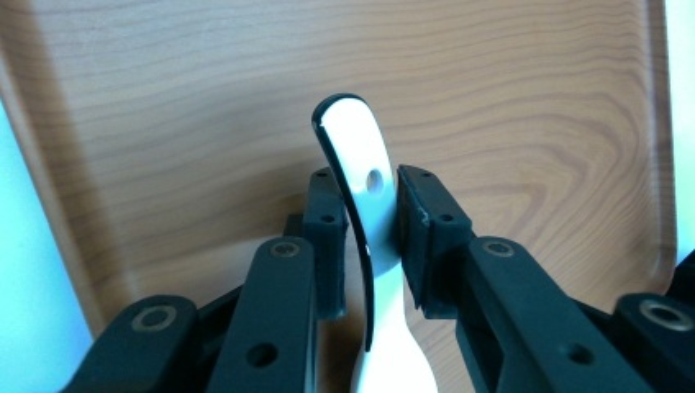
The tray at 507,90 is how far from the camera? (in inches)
approximately 7 in
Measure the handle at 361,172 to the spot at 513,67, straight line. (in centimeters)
approximately 13 cm
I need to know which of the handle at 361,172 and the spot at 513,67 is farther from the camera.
the spot at 513,67
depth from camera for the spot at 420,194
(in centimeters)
approximately 9 cm
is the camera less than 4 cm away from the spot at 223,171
nope
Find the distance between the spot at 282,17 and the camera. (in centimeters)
approximately 11 cm
